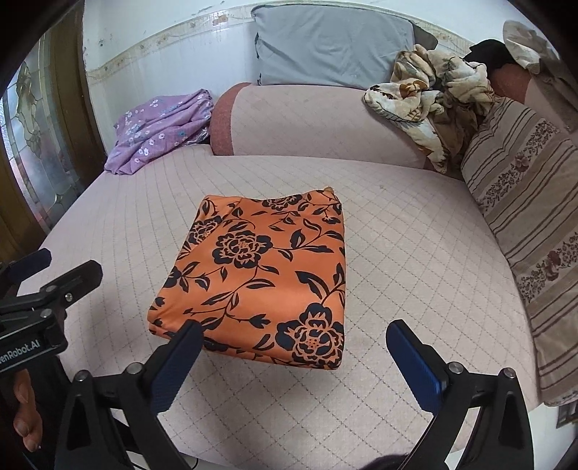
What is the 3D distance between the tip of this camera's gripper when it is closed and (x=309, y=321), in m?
0.11

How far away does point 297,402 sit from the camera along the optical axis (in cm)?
20.3

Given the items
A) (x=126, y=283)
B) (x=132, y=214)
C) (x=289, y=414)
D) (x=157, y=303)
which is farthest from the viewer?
(x=132, y=214)

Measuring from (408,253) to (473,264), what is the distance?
15.4cm

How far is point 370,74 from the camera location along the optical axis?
0.54m

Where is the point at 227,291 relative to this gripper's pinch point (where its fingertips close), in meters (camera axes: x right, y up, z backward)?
(-0.076, -0.008, -0.122)

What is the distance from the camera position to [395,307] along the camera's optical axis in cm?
28.0

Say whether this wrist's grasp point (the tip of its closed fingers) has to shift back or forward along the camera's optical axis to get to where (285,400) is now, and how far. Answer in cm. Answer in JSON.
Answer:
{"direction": "forward", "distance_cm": 7.5}

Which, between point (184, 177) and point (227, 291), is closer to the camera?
point (227, 291)

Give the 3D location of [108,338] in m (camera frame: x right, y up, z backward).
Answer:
(-0.278, -0.128, -0.233)

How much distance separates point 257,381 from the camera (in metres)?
0.22

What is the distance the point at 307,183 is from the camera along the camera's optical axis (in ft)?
1.65

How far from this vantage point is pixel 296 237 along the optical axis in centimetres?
30.6

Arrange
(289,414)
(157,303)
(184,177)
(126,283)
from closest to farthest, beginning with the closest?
(289,414)
(157,303)
(126,283)
(184,177)

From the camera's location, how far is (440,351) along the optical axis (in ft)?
0.77

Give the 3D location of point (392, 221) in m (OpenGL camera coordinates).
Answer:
(0.198, 0.062, -0.407)

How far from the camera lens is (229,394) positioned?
206 millimetres

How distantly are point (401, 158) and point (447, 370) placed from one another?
2.264 ft

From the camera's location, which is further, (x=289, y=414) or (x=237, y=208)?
(x=237, y=208)

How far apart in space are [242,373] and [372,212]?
371 mm

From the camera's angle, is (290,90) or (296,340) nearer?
(296,340)

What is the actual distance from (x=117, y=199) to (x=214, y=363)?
0.56 m

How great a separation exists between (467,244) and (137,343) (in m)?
0.61

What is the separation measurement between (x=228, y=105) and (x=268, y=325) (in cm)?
68.2

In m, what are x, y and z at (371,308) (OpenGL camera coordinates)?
(0.106, -0.074, -0.282)

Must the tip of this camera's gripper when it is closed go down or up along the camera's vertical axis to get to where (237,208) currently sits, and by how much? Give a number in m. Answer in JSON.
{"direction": "up", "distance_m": 0.111}

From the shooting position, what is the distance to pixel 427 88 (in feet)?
1.51
